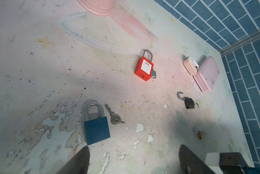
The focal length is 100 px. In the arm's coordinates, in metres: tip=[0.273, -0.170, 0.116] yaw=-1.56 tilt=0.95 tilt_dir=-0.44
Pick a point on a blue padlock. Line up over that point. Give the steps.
Blue padlock: pixel (96, 128)
Where the gripper would land: (99, 141)
Error right in the image: about -0.011 m
Error up in the image: about 0.020 m
Image right, in the arm's axes = (cos(yaw), sin(yaw)) = (cos(-1.56), sin(-1.56)) = (0.011, -1.000)
Image up, in the arm's axes = (-sin(yaw), cos(yaw)) = (1.000, 0.011)
Move = error right * image right + error up * image up = -0.011 * (0.011, -1.000) + 0.020 * (1.000, 0.011) = (0.020, 0.011) m
Target = tip + move = (0.273, -0.170) + (0.020, 0.011) = (0.293, -0.159) m
Distance to move = sqrt(0.020^2 + 0.011^2) = 0.023 m
Lined up before the move (within 0.02 m)? 0.023 >= 0.02, so no
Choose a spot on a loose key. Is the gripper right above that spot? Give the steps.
Loose key: pixel (114, 116)
Where the gripper would land: (99, 141)
Error right in the image: about 0.023 m
Error up in the image: about 0.041 m
Image right, in the arm's axes = (cos(yaw), sin(yaw)) = (cos(-1.56), sin(-1.56)) = (0.011, -1.000)
Image up, in the arm's axes = (-sin(yaw), cos(yaw)) = (1.000, 0.011)
Move = error right * image right + error up * image up = 0.023 * (0.011, -1.000) + 0.041 * (1.000, 0.011) = (0.041, -0.023) m
Target = tip + move = (0.273, -0.170) + (0.041, -0.023) = (0.314, -0.193) m
Distance to move = sqrt(0.041^2 + (-0.023)^2) = 0.047 m
Lined up (within 0.02 m)? 0.047 >= 0.02, so no
